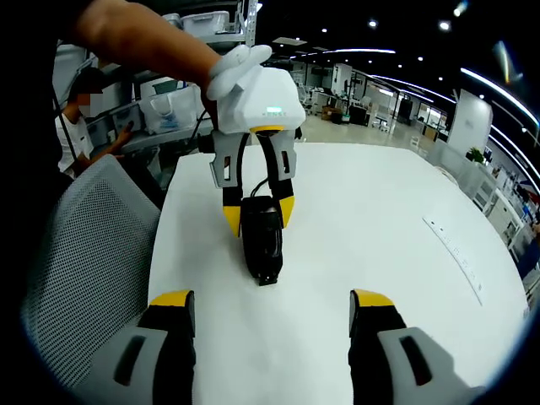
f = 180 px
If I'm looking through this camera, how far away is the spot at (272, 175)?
Looks like 8.2 inches.

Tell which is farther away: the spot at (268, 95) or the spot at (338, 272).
It's the spot at (338, 272).

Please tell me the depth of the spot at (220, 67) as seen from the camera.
The depth is 3.7 inches.

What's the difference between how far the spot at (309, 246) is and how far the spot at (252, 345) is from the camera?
Something like 4.4 inches.

